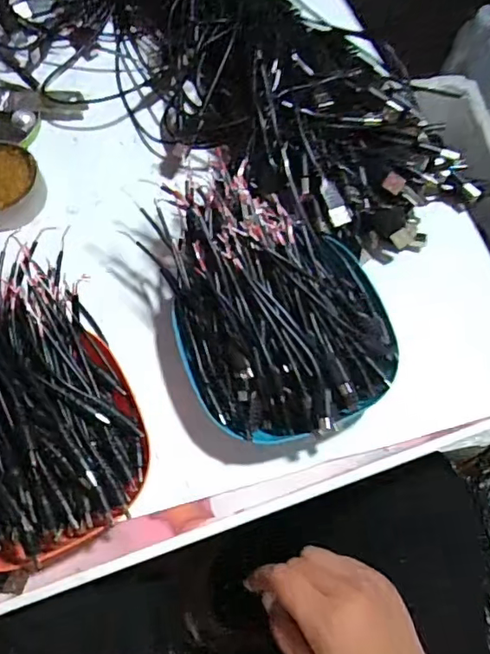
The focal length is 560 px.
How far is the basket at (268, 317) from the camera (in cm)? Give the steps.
Edges: (214, 156), (348, 421)
Physical span ≈ 20.4 cm
Apparent span = √((348 - 214)² + (421 - 156)²) = 297 px
Distance = focal length · physical span / apparent span = 560 · 20.4 / 297 = 38.5 cm
